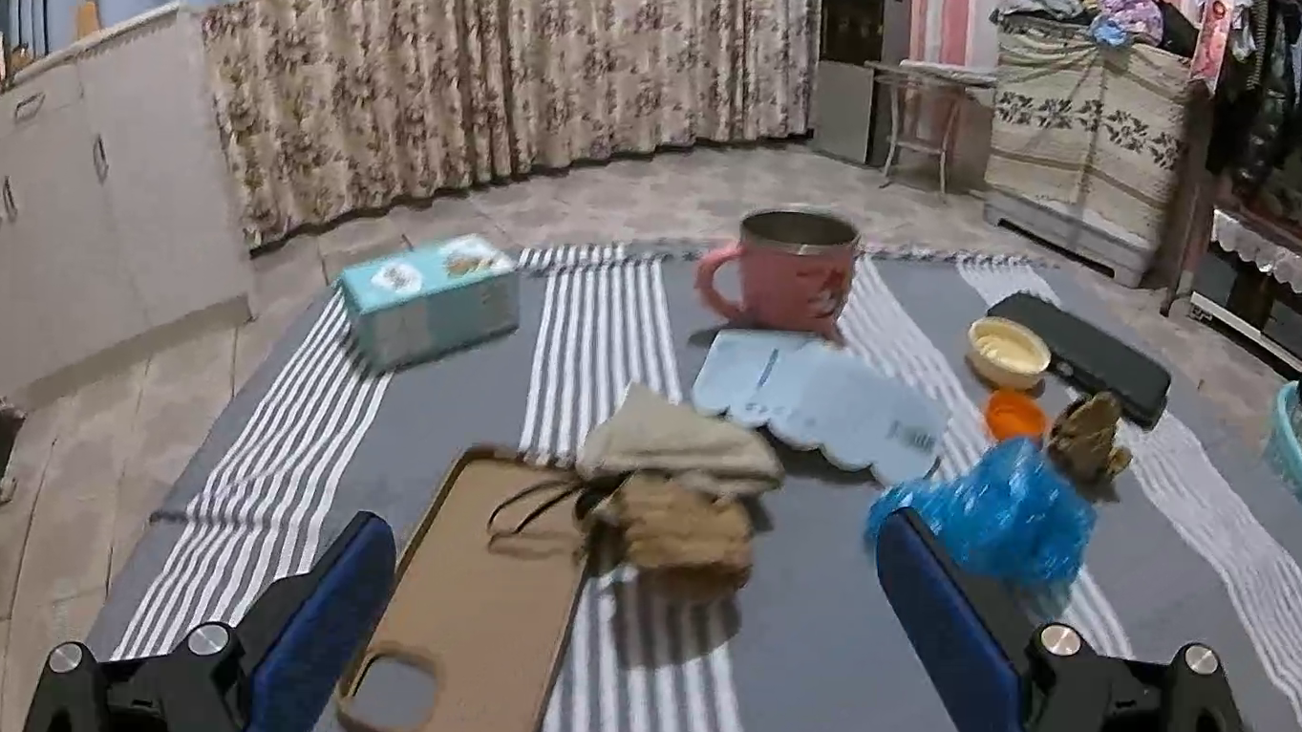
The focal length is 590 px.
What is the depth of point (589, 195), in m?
2.194
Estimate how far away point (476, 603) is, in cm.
20.8
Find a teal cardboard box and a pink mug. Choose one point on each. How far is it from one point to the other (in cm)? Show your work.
Teal cardboard box: pixel (438, 298), depth ≈ 35.1 cm
Pink mug: pixel (794, 259), depth ≈ 33.3 cm
Offset across the image ≈ 21.5 cm
Depth offset = 35.1 - 33.3 = 1.8 cm
Distance = √(offset across the image² + depth offset²) = √(21.5² + 1.8²) = 21.6 cm
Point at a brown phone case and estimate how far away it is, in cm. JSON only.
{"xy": [480, 609], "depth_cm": 20.7}
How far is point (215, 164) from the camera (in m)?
1.258
